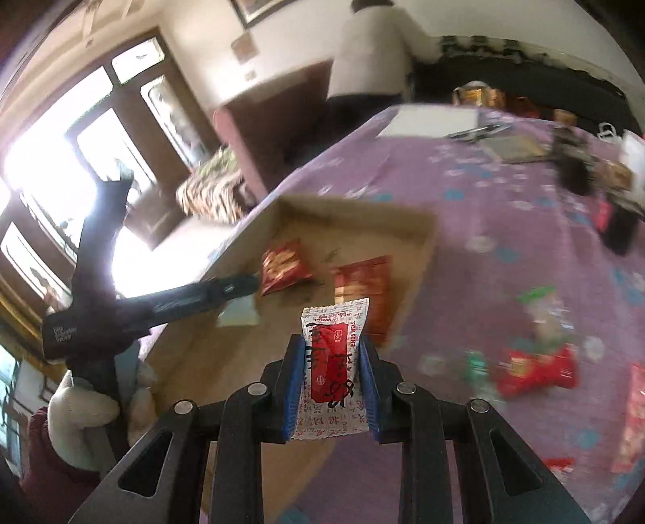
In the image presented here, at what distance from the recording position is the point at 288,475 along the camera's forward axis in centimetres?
13.4

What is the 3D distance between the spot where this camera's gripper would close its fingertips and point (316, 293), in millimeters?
101

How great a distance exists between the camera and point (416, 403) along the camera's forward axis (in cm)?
6.8

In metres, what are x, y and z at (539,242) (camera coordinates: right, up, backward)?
(0.207, 0.035, -0.176)

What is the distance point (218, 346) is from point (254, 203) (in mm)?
1427

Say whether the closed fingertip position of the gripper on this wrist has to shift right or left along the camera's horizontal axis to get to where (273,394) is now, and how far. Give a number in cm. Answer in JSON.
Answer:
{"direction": "left", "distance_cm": 2.0}

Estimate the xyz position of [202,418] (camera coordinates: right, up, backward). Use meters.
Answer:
(-0.042, -0.047, -0.065)

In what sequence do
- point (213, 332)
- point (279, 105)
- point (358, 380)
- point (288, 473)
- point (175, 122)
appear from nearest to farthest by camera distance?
1. point (358, 380)
2. point (288, 473)
3. point (213, 332)
4. point (279, 105)
5. point (175, 122)

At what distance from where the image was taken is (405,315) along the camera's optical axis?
0.154m

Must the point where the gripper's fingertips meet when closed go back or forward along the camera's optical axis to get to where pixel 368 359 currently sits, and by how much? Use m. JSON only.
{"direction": "back", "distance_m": 0.033}

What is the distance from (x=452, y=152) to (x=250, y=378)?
40.3 centimetres

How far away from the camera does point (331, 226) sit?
0.280 metres

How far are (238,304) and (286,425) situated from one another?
0.608 ft

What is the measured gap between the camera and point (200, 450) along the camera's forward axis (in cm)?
5.5

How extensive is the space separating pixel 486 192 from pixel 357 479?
313 mm

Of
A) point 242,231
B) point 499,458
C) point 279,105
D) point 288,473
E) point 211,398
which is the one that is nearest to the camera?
point 499,458

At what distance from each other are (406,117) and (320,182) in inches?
11.35

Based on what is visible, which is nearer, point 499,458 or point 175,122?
point 499,458

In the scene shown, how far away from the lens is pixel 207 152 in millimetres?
2591

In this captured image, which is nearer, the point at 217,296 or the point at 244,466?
the point at 244,466

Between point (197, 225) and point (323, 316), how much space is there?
249.8 cm

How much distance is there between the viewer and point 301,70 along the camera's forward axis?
1110 millimetres

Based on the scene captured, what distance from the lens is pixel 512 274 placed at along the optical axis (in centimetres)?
17.3

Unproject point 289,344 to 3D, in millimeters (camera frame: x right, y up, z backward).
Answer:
(-17, -30, -108)

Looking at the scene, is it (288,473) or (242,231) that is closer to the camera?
(288,473)

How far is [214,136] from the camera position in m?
2.562

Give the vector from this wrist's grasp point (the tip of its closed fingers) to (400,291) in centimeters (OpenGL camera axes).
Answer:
(5.8, 2.5, -6.9)
